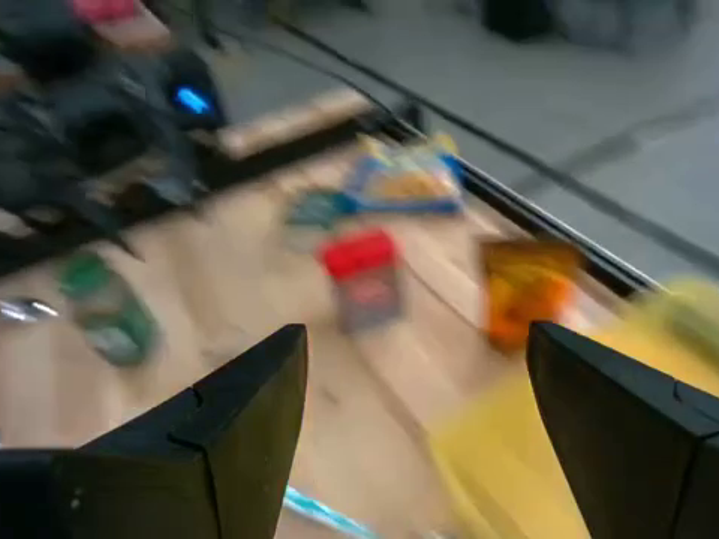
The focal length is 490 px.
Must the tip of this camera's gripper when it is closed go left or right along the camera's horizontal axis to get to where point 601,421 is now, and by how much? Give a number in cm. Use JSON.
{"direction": "right", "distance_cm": 2.6}

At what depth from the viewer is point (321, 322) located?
0.476m

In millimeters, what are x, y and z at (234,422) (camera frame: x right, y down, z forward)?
(-17, 21, 68)

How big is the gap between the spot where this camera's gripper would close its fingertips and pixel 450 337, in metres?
0.341

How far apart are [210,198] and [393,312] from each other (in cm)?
34.8

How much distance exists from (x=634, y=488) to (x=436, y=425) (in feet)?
1.041

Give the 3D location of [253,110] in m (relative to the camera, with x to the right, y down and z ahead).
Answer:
(-0.622, -0.946, 2.909)

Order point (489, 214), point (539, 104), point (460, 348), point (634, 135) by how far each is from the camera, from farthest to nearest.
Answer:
point (539, 104), point (634, 135), point (489, 214), point (460, 348)

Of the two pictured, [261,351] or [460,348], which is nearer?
[261,351]

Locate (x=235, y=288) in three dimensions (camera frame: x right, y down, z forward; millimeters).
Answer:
(-132, 20, 531)

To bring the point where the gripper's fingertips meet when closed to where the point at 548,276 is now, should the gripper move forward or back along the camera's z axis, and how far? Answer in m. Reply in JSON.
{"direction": "forward", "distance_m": 0.252}

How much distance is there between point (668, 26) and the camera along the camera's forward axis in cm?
310.9

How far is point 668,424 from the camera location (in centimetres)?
6.5

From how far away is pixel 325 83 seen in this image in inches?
121.90

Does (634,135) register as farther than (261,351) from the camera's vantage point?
Yes

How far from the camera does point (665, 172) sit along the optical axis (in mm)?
1989

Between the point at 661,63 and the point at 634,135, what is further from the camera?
the point at 661,63

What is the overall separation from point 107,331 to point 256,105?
9.073ft

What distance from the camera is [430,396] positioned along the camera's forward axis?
0.398 meters

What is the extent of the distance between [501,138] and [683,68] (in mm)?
1287

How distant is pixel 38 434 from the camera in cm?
42.5

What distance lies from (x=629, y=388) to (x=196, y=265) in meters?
0.544

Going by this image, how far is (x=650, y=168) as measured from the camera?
6.661ft

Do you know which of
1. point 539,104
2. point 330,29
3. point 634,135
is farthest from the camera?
point 330,29

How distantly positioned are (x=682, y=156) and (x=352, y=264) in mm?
2240

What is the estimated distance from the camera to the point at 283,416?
0.290ft

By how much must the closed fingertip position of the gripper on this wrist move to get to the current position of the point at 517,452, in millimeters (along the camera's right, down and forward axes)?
(100, 117, 243)
